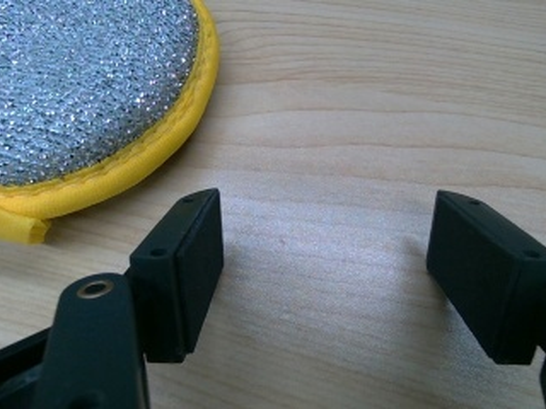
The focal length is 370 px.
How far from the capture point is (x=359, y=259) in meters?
0.11

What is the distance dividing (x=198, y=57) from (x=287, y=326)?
9.1 cm

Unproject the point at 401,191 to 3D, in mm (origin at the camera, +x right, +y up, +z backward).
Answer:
(43, 4, -122)

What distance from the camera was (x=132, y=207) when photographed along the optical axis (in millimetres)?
123

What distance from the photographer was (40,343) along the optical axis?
0.211 feet

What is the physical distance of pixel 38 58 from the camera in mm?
117

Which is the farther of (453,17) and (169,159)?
(453,17)

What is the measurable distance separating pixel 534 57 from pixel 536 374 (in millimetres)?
126

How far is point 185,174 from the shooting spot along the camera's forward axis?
5.04 inches

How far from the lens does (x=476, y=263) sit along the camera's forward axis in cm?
7.3

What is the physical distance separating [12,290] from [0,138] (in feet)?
0.14

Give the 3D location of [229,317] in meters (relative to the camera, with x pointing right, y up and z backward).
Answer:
(-0.012, -0.032, -0.106)

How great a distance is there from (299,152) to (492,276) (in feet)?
0.25

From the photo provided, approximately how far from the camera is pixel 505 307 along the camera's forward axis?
6.5 cm

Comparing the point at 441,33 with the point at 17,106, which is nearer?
the point at 17,106

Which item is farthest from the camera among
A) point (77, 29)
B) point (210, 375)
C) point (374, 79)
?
point (374, 79)

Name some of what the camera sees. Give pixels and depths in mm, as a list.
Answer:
- scrubber (55,87): 112 mm

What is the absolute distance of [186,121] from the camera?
119mm
